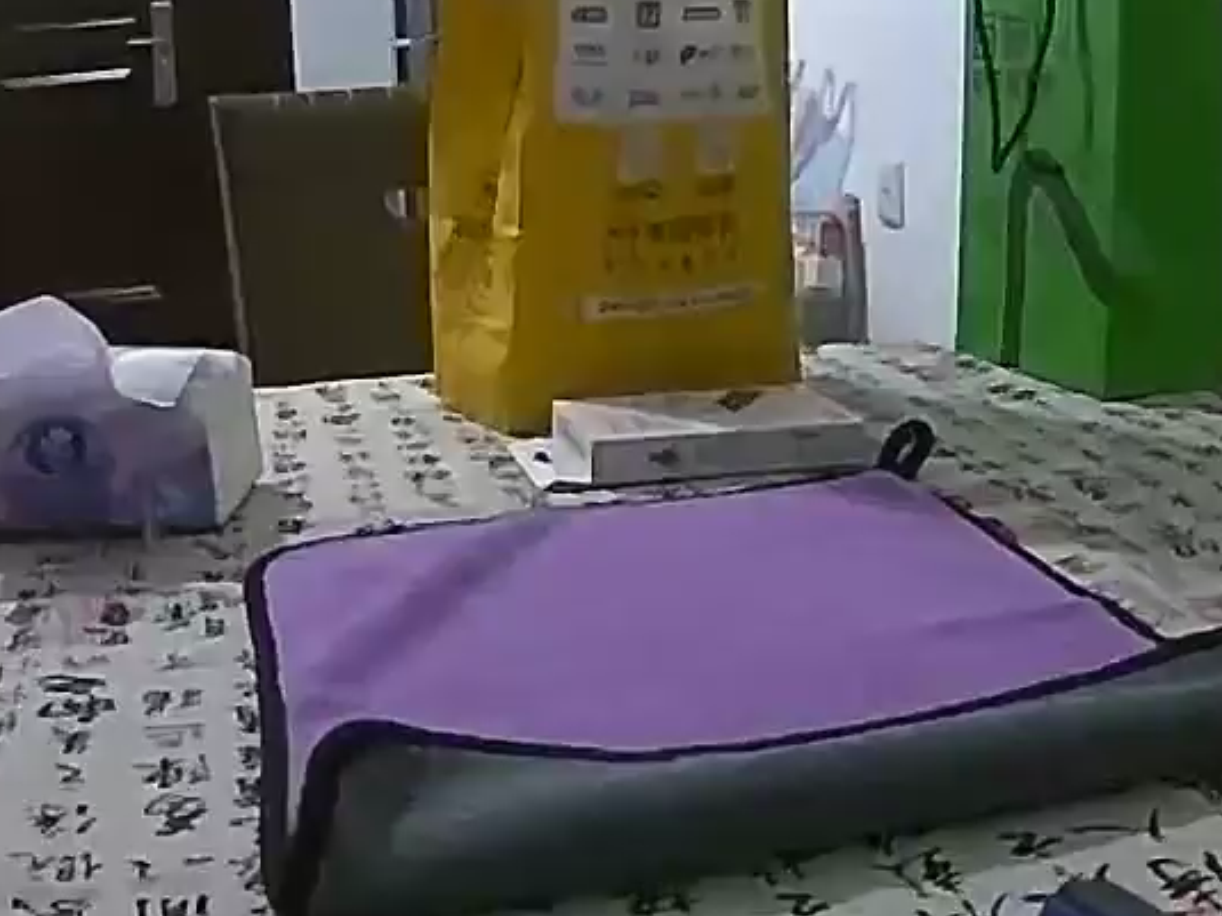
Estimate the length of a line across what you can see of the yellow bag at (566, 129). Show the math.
Actual size ≈ 19.3 cm
Opposite edges: (431, 133), (787, 123)
Size in the image = √((787 − 431)² + (133 − 123)²) = 356 px
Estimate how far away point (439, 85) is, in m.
0.918
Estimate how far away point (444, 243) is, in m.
0.947
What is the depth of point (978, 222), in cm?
101.4
